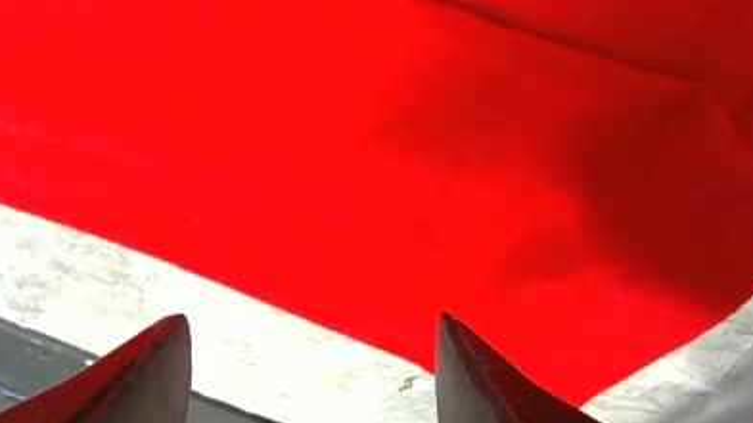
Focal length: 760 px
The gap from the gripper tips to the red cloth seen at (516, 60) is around 68 millimeters.
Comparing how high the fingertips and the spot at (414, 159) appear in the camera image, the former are lower.
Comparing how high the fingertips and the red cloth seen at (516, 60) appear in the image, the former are lower.
